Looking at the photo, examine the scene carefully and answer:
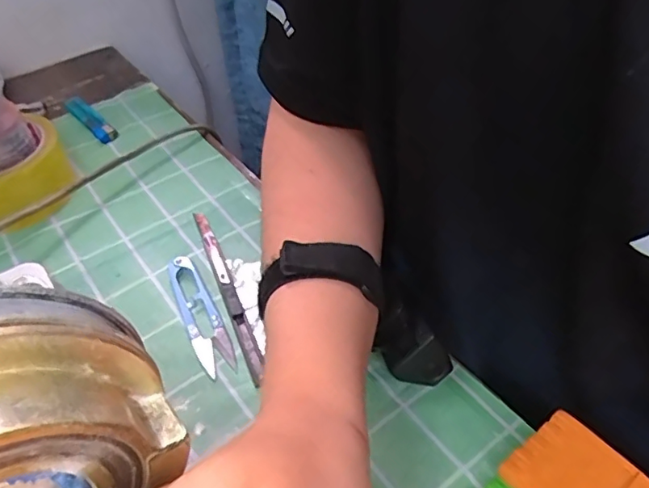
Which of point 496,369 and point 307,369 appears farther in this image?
point 496,369

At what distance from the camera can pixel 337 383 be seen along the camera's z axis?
0.22 meters

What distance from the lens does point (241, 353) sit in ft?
1.17

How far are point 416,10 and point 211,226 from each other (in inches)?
9.86

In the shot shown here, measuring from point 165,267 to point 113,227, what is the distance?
6.5 centimetres

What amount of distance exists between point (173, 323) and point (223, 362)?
0.05 m

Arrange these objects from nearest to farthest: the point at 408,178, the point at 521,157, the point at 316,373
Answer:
the point at 316,373
the point at 521,157
the point at 408,178

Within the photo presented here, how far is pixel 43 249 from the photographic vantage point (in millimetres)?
427

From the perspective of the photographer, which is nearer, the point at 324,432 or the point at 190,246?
the point at 324,432

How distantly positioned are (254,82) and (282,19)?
380 mm

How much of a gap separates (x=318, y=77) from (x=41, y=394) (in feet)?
0.76

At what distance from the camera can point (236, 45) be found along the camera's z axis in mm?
671

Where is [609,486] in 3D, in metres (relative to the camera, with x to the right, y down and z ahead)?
(0.141, 0.120, 0.270)

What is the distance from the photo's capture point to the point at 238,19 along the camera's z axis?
2.141 feet

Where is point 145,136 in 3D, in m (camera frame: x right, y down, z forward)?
(-0.173, -0.104, 0.525)

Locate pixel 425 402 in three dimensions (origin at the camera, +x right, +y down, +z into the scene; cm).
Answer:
(6.1, 9.6, 33.0)

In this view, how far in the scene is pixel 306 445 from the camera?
0.589ft

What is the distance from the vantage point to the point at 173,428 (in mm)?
181

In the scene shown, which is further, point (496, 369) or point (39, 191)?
point (39, 191)

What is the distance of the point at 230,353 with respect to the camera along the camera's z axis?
1.171 ft

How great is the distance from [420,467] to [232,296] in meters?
0.17

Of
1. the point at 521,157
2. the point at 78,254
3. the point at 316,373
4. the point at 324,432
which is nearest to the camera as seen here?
the point at 324,432

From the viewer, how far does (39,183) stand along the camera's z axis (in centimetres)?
43.1
